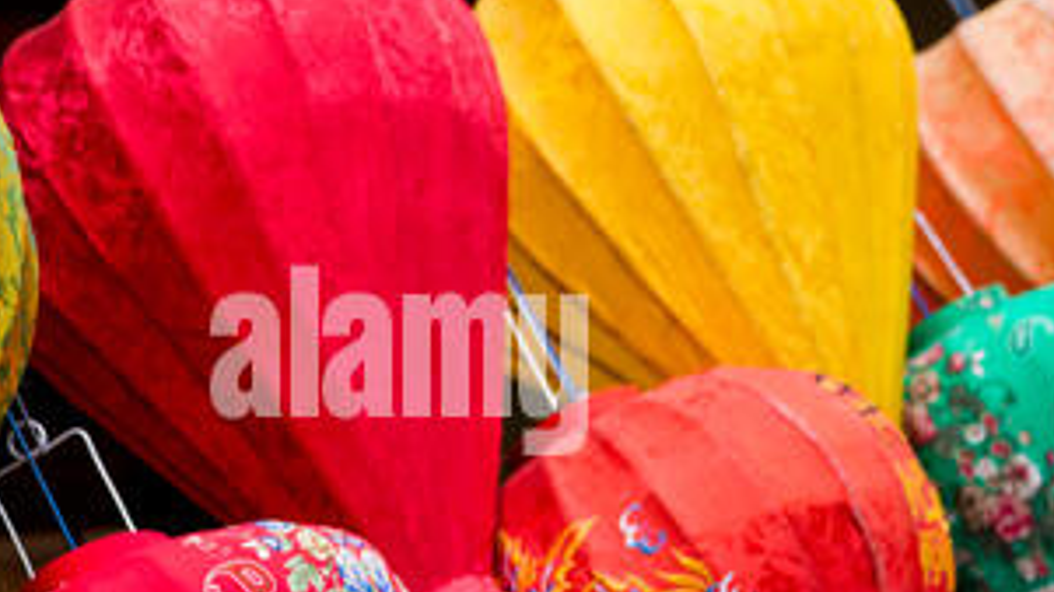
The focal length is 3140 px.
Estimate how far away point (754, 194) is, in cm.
161.8
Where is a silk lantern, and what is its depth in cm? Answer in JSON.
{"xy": [281, 239], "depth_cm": 145.5}
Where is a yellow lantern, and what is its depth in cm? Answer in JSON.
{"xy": [712, 141], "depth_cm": 162.4}
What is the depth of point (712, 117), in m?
1.62
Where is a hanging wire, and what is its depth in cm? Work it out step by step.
Pixel: (29, 457)
Opposite edges: (19, 397), (68, 548)
Apparent span = √((68 − 19)² + (548 − 397)²) = 159 px
True span ≈ 8.5 cm
Distance = focal length × true span / apparent span = 3140 × 8.5 / 159 = 167.9 cm
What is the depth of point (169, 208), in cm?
145.1
